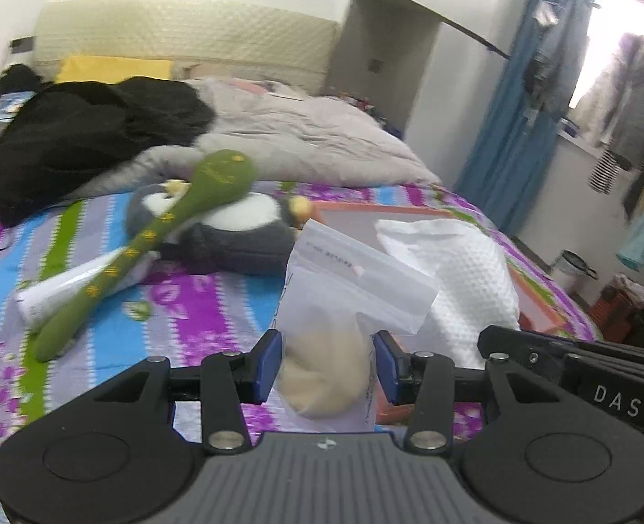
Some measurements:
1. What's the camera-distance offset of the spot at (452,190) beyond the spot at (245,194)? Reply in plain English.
Approximately 2065 millimeters.
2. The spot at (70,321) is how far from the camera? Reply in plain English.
Roughly 343 millimeters from the viewpoint.
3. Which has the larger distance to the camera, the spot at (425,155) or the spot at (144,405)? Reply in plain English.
The spot at (425,155) is farther.
